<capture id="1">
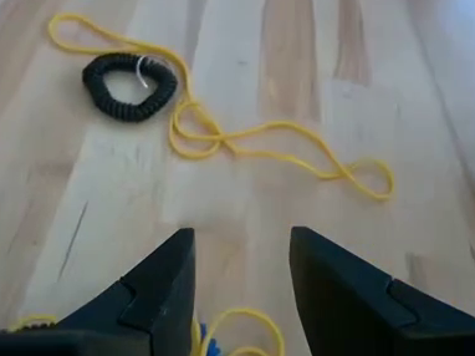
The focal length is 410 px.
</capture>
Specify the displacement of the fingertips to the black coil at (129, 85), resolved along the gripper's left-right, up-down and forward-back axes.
5.9 cm left, then 2.7 cm up, then 14.6 cm forward
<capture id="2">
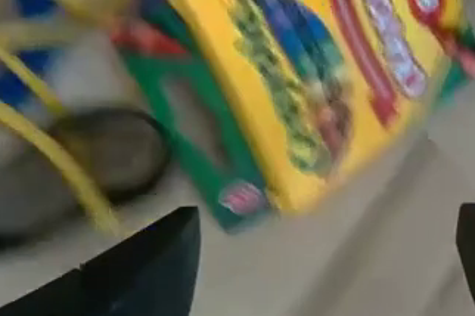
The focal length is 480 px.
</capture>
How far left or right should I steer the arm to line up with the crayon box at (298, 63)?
1.0 cm left
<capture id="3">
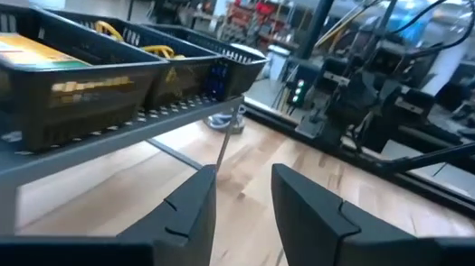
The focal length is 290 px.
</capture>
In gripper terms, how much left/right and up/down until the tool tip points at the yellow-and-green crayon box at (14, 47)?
16.9 cm left, then 3.5 cm up
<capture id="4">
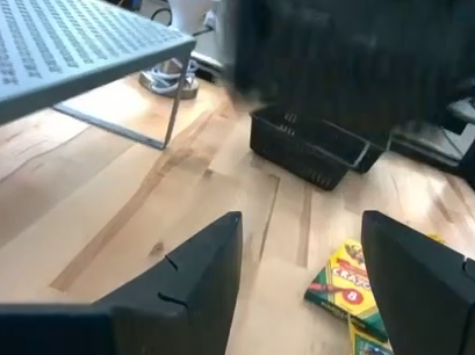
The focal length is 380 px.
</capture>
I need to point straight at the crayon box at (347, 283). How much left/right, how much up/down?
5.6 cm right, then 15.6 cm down
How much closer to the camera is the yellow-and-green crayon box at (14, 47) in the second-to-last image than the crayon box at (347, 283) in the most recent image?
10.2 cm
